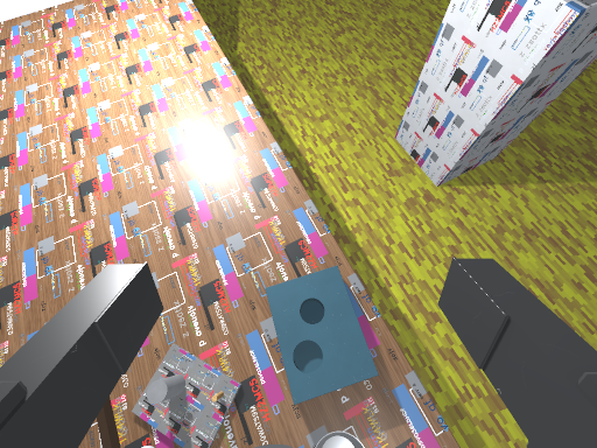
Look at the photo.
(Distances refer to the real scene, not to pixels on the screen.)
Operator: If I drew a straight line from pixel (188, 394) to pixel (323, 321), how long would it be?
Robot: approx. 241 millimeters
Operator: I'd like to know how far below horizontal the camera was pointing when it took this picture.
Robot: approx. 66°
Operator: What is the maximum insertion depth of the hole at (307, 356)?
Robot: approx. 16 millimeters
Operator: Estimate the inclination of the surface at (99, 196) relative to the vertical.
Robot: approx. 90°
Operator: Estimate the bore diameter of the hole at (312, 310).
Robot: approx. 41 millimeters
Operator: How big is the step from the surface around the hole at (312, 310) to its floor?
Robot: approx. 31 millimeters
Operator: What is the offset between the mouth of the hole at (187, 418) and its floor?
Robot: approx. 5 millimeters
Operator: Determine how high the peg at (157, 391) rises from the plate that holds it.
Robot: approx. 57 millimeters
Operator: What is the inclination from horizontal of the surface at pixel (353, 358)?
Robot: approx. 0°
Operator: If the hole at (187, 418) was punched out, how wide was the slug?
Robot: approx. 17 millimeters
